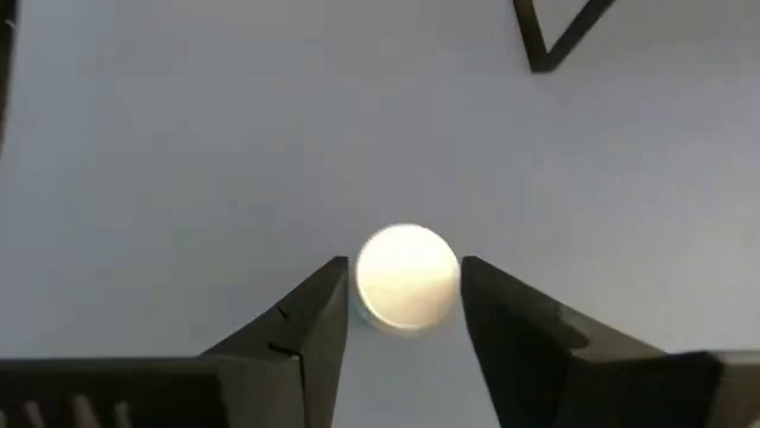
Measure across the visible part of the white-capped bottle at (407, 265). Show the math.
Real span ≈ 2.8 cm
Edges: (407, 224), (407, 334)
Apparent span = 334 − 224 = 110 px
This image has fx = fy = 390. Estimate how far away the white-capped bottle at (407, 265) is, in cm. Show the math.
Depth = focal length × real span / apparent span = 390 × 2.8 / 110 = 9.9 cm
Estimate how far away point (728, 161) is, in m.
0.194
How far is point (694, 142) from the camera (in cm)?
19.4
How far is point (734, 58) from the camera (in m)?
0.212
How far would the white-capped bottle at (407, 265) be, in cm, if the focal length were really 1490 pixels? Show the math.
Depth = focal length × real span / apparent span = 1490 × 2.8 / 110 = 37.9 cm
